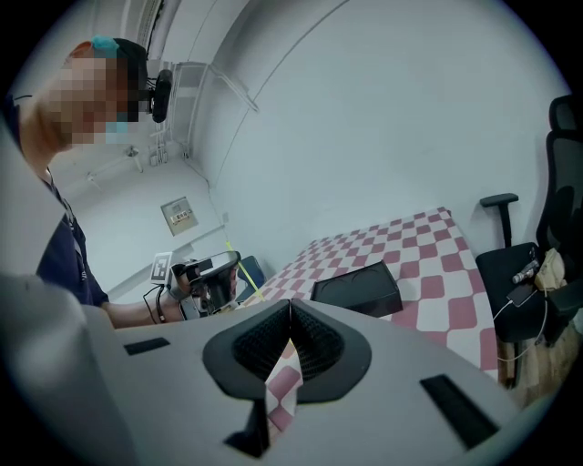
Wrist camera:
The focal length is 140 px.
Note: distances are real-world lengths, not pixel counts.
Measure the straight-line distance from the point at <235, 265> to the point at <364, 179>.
82.7 cm
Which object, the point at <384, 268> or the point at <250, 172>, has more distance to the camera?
the point at <250, 172>
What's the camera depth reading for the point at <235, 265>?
26.1 cm
